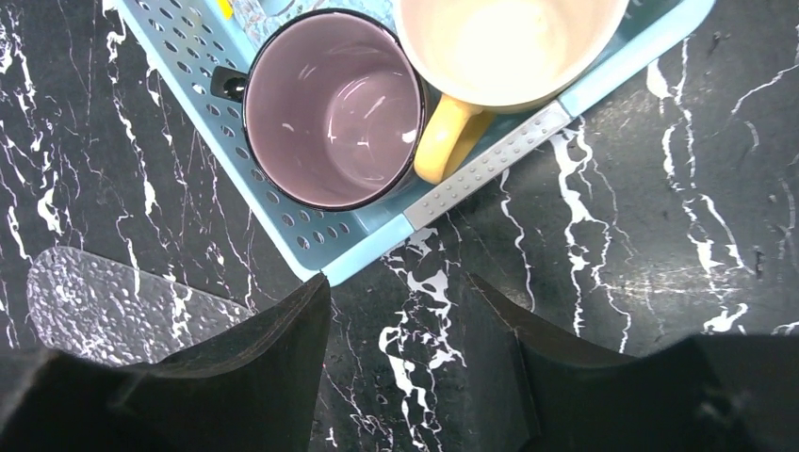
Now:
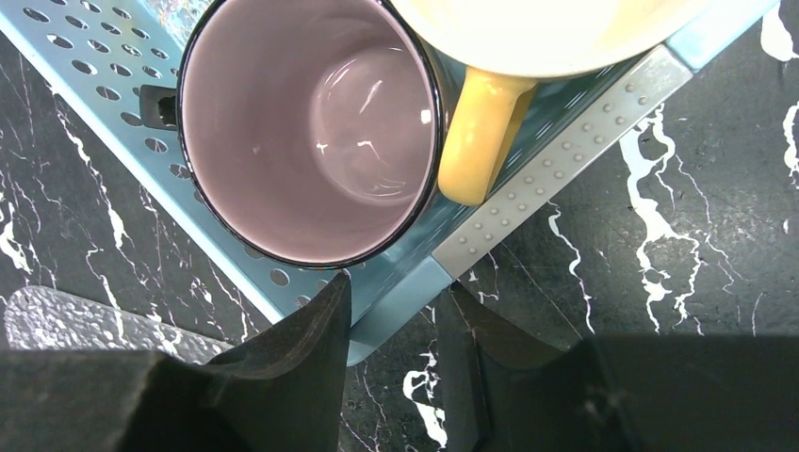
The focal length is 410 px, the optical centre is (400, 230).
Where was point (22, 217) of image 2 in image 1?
[63, 184]
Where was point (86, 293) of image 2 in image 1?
[110, 254]
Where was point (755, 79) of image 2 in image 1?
[644, 108]
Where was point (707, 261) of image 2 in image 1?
[614, 239]
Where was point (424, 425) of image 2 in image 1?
[394, 375]
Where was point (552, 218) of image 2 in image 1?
[504, 203]
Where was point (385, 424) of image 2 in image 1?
[361, 375]
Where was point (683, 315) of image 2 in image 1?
[597, 282]
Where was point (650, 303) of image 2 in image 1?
[574, 272]
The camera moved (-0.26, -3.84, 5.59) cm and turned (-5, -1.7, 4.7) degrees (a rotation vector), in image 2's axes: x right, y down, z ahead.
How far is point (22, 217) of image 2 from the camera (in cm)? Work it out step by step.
In image 1: (63, 184)
Lens distortion: small
With the camera's turn undone = (63, 184) rotated by (5, 1.7, -4.7) degrees = (75, 176)
Disparity in x = 75 − 22 = 53 px
Pixels from centre = 75 − 400 = -325 px
Depth = (focal length × move right − pixels from centre × move ahead) ÷ disparity = (410 × (-0.26) − (-325) × 5.59) ÷ 53 = (-106.6 − (-1816.75)) ÷ 53 = 1710.15 ÷ 53 = 32.3 cm
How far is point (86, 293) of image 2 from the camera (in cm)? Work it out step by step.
In image 1: (110, 254)
Lens distortion: small
With the camera's turn undone = (110, 254) rotated by (5, 1.7, -4.7) degrees = (130, 241)
Disparity in y = 241 − 293 = -52 px
Pixels from centre = 241 − 230 = 11 px
Depth = (focal length × move down − pixels from centre × move ahead) ÷ disparity = (410 × (-3.84) − 11 × 5.59) ÷ (-52) = (-1574.4 − 61.49) ÷ (-52) = -1635.89 ÷ (-52) = 31.5 cm
